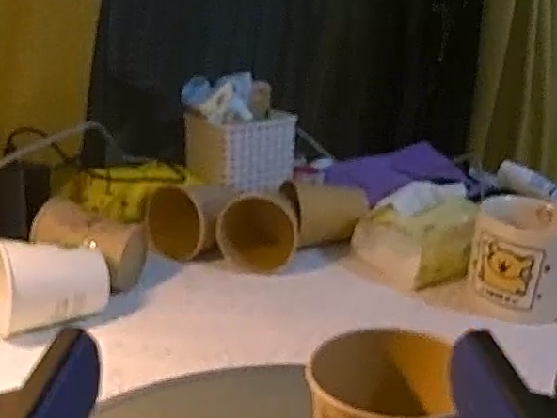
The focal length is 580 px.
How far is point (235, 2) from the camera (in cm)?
98.0
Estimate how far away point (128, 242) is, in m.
0.47
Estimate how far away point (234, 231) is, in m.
0.54
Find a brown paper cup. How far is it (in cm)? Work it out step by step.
Position in the image: (328, 213)
Endpoints: (322, 184), (330, 242)
Span in pixels = √((330 − 322)² + (242 − 184)²) = 59 px
True span ≈ 5.8 cm
Distance from the camera = focal length × true span ÷ span in pixels = 580 × 5.8 ÷ 59 = 57.0 cm
